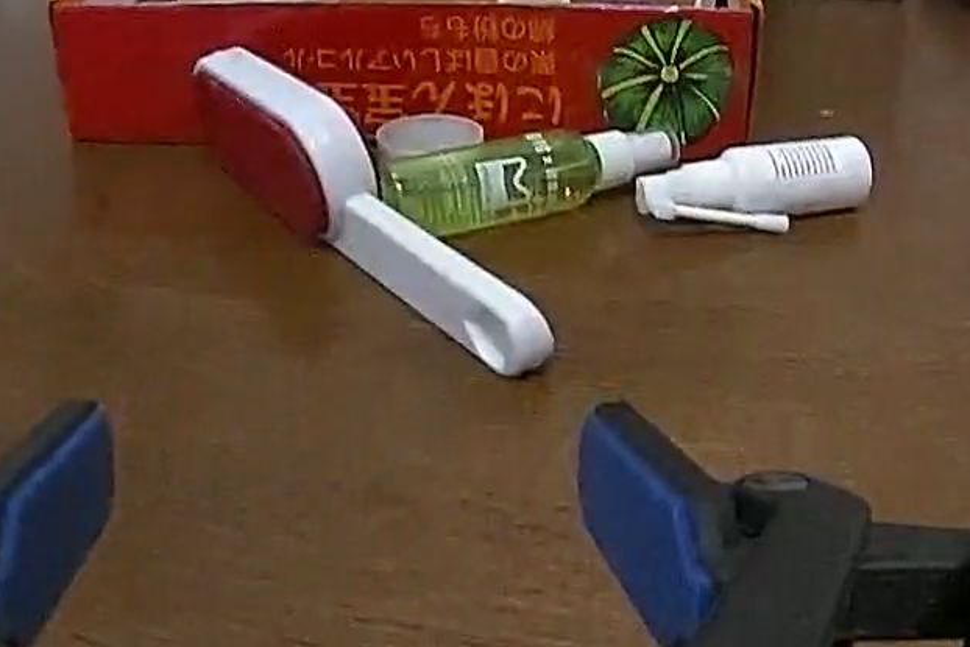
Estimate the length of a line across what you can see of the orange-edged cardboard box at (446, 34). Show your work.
True span ≈ 32.3 cm
Opposite edges: (51, 29), (756, 39)
Span in the image = √((756 − 51)² + (39 − 29)²) = 705 px
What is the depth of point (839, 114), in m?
0.54
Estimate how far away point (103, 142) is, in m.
0.56
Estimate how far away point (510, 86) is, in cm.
50.3
